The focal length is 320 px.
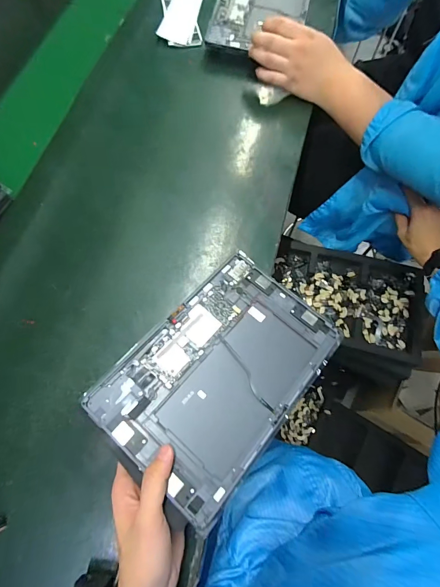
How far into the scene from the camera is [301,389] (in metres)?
0.351

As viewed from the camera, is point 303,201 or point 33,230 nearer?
point 33,230

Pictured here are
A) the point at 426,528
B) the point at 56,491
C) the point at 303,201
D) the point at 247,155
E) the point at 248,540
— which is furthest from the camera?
the point at 303,201

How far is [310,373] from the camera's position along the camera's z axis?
35.9 cm

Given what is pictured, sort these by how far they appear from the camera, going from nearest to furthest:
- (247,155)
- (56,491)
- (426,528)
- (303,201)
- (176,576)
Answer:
1. (426,528)
2. (176,576)
3. (56,491)
4. (247,155)
5. (303,201)

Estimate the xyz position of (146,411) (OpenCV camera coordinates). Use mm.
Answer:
(-76, 122, 324)

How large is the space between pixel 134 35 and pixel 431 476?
0.796 metres

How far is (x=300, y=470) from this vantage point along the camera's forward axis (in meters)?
0.467

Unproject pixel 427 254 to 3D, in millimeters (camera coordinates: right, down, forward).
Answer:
(344, -65, 536)

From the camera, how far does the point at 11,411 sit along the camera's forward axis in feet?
1.187

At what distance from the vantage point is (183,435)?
1.056 feet

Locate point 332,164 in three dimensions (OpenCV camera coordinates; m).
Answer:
(0.263, -0.301, 0.744)

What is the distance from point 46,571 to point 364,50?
6.215 feet

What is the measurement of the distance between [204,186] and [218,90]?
0.676 ft

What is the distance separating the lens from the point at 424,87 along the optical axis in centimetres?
48.1

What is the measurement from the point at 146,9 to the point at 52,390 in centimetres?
70.9

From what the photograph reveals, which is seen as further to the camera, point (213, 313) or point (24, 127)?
point (24, 127)

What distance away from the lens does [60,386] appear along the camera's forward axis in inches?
14.76

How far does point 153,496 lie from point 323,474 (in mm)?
288

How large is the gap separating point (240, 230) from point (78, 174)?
25.6 cm

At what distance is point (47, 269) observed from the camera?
1.355ft

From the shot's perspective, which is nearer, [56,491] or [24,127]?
[56,491]

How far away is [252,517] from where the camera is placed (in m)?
0.416
